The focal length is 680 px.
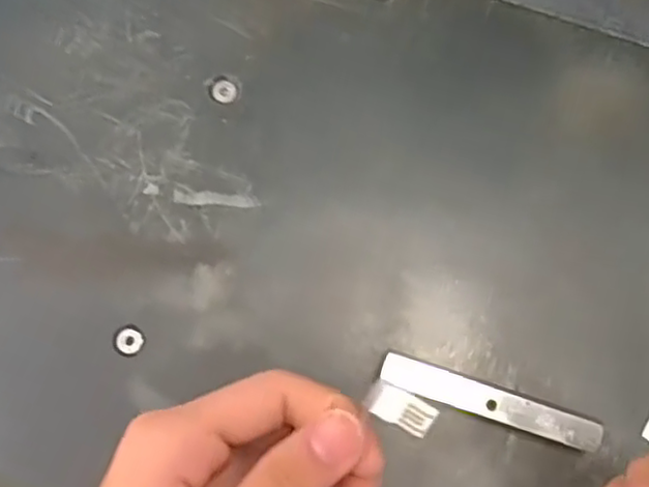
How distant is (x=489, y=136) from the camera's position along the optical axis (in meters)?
0.34

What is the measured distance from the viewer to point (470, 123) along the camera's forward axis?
33.9 centimetres

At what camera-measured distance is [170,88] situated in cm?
34.4

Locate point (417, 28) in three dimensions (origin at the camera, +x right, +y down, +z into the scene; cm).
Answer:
(4.8, -11.0, 34.9)

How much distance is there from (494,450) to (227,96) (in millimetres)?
212

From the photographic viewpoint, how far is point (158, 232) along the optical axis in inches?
12.87

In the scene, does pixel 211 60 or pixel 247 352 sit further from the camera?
pixel 211 60

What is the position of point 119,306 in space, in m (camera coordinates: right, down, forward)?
(-0.096, 0.029, 0.319)

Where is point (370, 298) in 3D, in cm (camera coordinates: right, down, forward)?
(2.1, 2.6, 32.1)

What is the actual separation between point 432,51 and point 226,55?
0.343 feet

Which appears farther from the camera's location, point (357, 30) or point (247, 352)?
point (357, 30)

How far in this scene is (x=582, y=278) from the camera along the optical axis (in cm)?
32.2

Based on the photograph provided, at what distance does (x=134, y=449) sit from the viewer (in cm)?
20.7

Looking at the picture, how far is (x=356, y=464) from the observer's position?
0.692 ft

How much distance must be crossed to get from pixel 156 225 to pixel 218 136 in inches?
2.10

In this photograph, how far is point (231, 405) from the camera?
0.21 m

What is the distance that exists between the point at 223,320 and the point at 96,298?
0.06 m

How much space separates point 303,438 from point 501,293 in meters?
0.15

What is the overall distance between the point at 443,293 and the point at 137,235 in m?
0.15

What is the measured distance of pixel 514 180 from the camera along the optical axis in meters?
0.33

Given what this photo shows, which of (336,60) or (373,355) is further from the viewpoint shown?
(336,60)
